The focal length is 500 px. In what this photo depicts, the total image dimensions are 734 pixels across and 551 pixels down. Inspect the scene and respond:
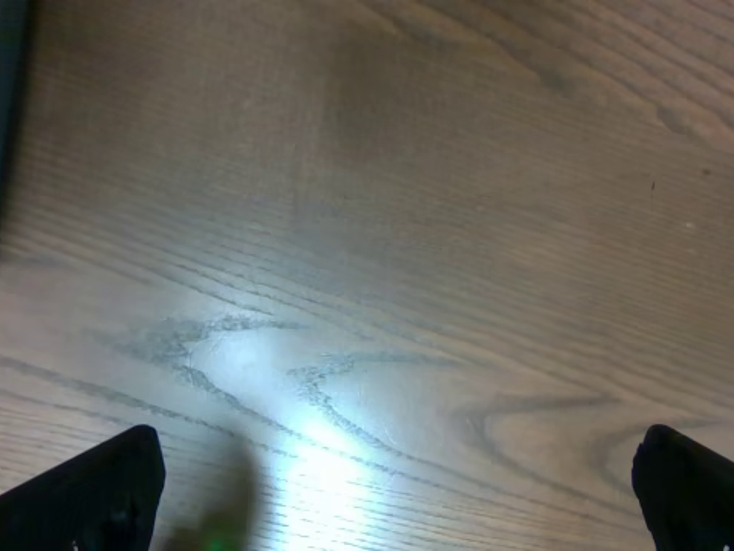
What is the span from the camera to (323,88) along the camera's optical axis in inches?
11.39

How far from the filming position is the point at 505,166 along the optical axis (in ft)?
0.994

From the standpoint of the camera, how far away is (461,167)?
0.990ft

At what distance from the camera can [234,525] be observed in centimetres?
33.4

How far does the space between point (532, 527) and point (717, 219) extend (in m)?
0.250

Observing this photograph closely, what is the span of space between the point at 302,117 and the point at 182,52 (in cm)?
7.3

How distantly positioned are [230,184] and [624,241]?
25.2 cm

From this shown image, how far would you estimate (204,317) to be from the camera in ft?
1.012

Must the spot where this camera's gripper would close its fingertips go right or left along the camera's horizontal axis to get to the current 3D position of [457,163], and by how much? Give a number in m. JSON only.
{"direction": "right", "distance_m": 0.051}

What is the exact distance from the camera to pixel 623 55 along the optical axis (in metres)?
0.295

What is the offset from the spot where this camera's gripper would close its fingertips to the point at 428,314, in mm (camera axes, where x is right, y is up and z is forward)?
(35, 9, 222)

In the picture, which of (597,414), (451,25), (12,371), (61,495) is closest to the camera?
(61,495)

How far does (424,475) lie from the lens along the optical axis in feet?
1.103

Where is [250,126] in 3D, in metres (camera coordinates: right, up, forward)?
(-0.067, 0.086, 0.291)

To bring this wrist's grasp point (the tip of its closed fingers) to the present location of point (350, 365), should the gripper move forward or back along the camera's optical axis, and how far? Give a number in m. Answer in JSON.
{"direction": "forward", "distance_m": 0.224}

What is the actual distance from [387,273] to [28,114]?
219 millimetres

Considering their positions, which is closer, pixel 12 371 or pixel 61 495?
pixel 61 495

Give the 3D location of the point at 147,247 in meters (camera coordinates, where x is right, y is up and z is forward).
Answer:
(-0.128, 0.017, 0.299)

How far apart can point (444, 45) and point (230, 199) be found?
0.155 metres

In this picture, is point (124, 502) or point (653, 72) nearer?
point (124, 502)

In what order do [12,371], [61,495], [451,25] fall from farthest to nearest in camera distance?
[12,371] > [451,25] > [61,495]

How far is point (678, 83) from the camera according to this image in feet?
0.984

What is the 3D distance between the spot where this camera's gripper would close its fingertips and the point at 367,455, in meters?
0.251

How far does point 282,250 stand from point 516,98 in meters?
0.169

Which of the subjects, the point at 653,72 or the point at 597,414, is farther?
the point at 597,414

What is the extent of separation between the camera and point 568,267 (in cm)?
31.7

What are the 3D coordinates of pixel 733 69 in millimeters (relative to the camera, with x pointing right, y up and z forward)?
(234, 132, 300)
